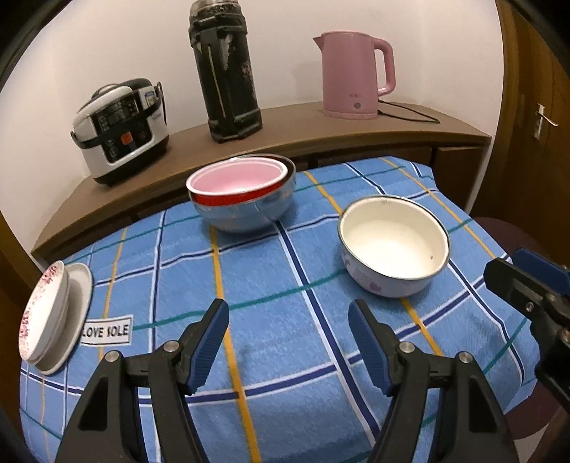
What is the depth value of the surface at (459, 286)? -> 173 mm
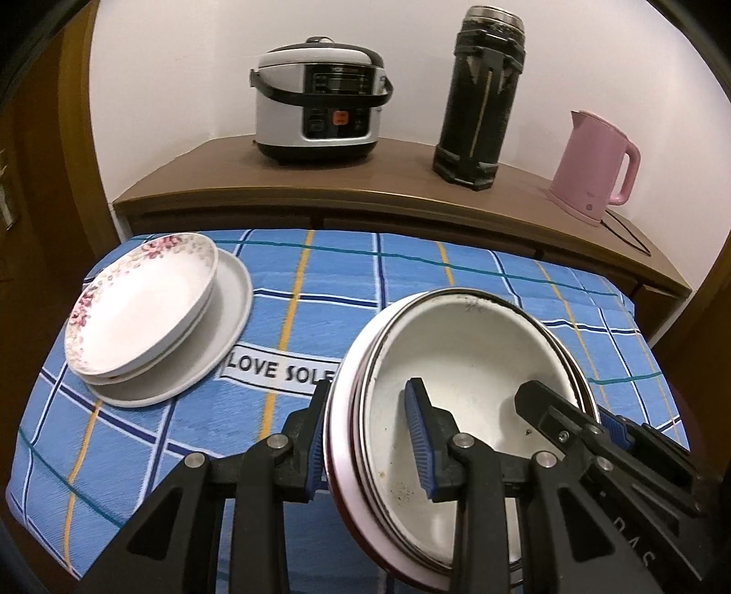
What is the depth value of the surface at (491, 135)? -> 336 mm
